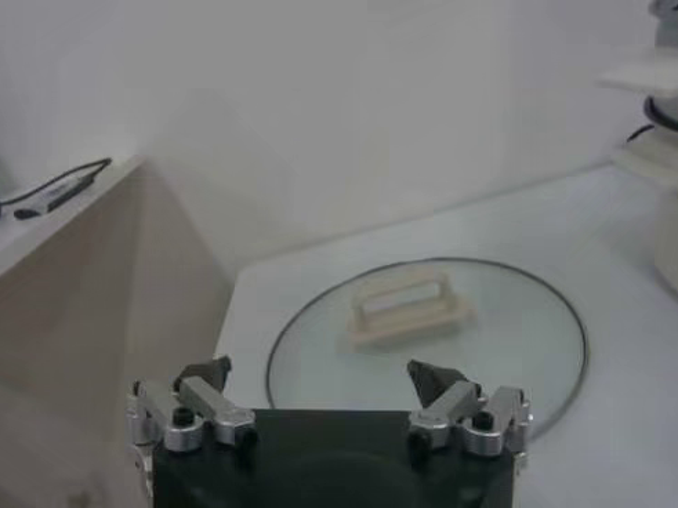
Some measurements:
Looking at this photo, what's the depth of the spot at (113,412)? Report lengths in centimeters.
About 75.9 centimeters
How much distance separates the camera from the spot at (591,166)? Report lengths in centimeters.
About 63.0 centimeters
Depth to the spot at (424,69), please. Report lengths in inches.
About 22.3 inches
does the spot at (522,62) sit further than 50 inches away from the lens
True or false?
False
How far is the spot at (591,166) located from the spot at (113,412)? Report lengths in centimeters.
About 83.7 centimeters
